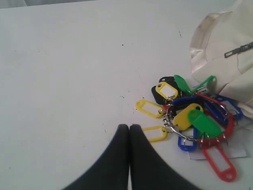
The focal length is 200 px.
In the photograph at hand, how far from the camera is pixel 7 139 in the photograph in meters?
0.28

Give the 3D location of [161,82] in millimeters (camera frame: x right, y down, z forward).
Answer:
(57, -20, 318)

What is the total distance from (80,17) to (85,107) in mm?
370

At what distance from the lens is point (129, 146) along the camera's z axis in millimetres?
92

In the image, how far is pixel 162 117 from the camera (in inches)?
11.20

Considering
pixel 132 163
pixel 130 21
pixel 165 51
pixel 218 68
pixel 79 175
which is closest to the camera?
pixel 132 163

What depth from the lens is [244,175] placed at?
8.75 inches

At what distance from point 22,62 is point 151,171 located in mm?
432

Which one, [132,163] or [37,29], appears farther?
[37,29]

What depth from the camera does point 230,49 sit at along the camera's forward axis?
0.28 m

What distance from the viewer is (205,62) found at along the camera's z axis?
0.31 metres

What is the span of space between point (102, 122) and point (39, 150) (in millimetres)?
88

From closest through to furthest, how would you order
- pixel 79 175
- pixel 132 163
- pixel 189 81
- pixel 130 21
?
1. pixel 132 163
2. pixel 79 175
3. pixel 189 81
4. pixel 130 21

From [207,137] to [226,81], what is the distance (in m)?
0.08

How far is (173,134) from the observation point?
10.40 inches

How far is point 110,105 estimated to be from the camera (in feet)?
1.02

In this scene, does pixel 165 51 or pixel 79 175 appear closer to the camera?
pixel 79 175

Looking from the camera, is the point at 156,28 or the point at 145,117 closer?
the point at 145,117

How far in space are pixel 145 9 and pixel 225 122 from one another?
429 millimetres

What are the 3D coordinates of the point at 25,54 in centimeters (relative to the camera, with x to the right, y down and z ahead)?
(-22.4, -8.9, 44.3)

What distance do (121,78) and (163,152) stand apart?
15.7cm

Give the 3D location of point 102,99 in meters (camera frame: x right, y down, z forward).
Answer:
(-0.038, 0.007, 0.322)

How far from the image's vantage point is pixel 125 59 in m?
0.40
